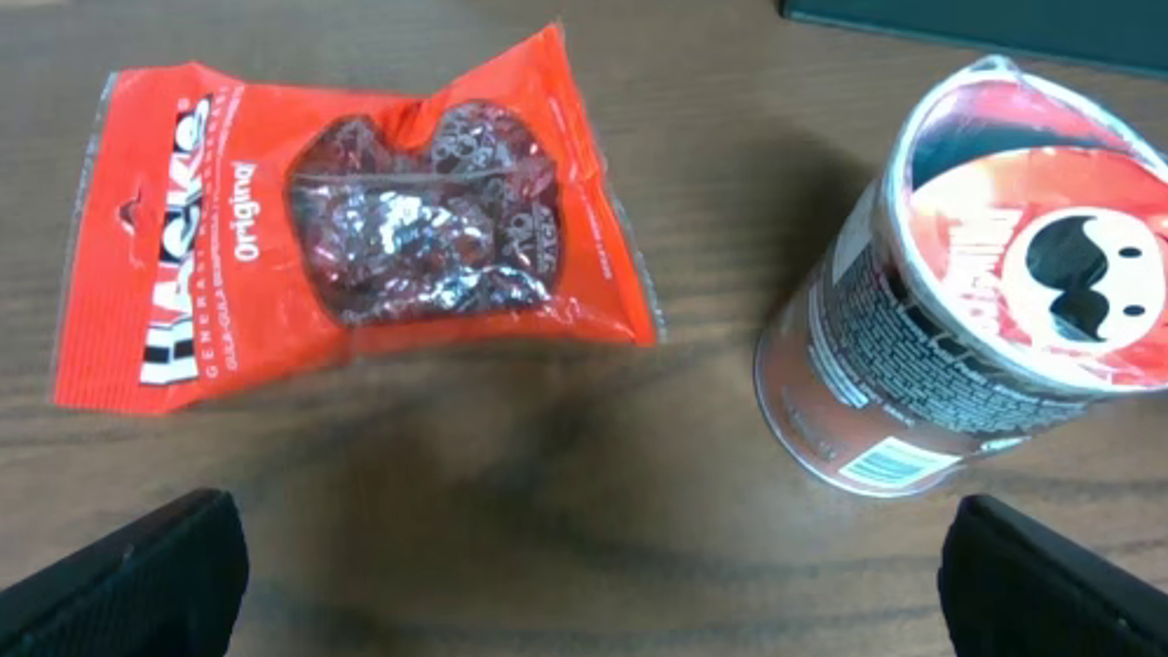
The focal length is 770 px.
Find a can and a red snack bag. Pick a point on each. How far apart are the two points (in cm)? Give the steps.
Can: pixel (1016, 296), depth ≈ 15.1 cm
Red snack bag: pixel (324, 226), depth ≈ 21.0 cm
Gap in the image plane ≈ 15.9 cm
Depth gap = 21.0 - 15.1 = 5.9 cm
Straight-line distance = √(gap in the image plane² + depth gap²) = √(15.9² + 5.9²) = 17.0 cm
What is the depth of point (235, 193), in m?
0.212
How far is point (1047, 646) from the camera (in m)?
0.074
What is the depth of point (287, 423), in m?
0.219
